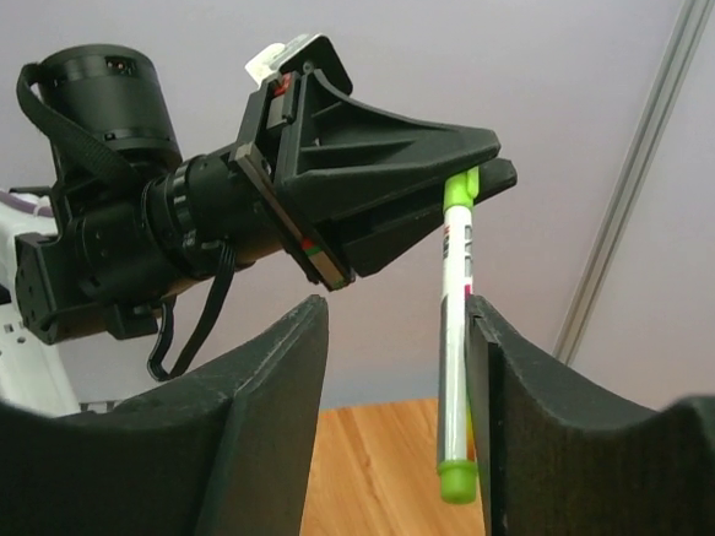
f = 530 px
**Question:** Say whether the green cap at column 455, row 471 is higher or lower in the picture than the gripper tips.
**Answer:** lower

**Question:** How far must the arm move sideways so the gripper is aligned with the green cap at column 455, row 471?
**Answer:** right by 1.5 cm

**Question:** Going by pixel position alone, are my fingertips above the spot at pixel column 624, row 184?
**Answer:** no

